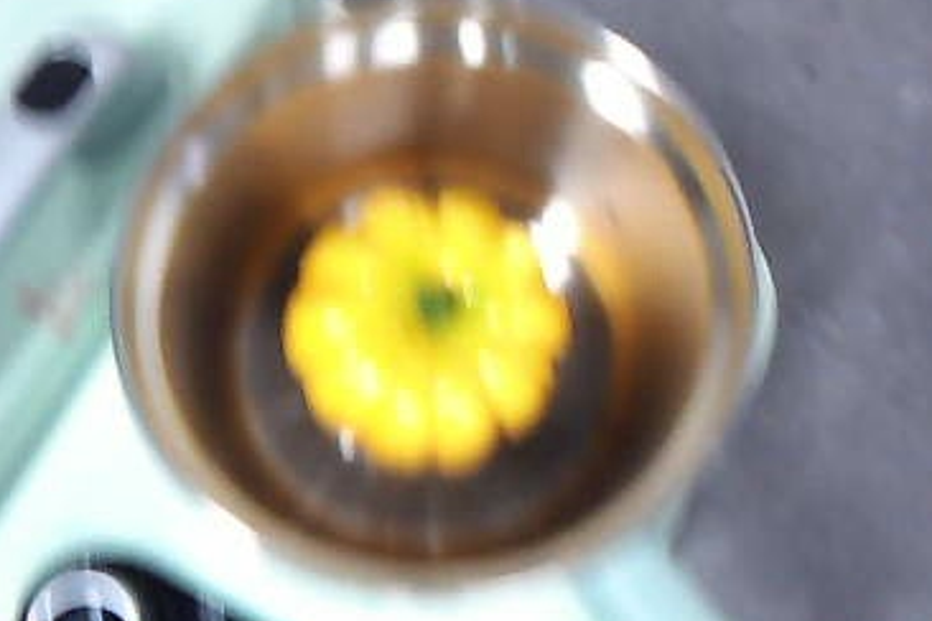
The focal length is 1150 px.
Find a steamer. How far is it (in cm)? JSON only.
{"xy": [258, 423], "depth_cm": 31.2}
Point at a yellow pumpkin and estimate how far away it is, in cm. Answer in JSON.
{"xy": [426, 321], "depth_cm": 30.6}
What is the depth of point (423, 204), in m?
0.316
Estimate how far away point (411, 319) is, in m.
0.306
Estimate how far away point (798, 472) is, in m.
0.409
